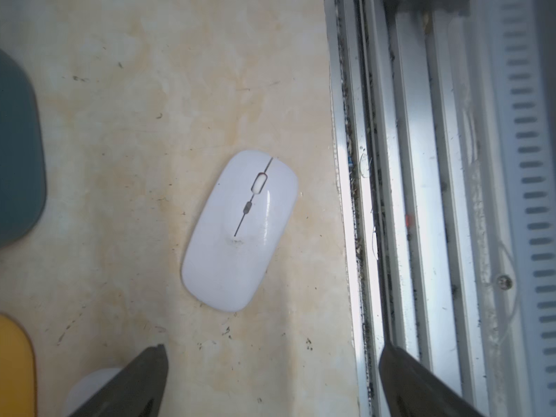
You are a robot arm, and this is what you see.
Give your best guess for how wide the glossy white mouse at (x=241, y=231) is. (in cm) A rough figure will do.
6 cm.
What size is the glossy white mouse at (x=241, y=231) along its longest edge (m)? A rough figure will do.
0.11 m.
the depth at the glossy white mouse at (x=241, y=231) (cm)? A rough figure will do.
17 cm.
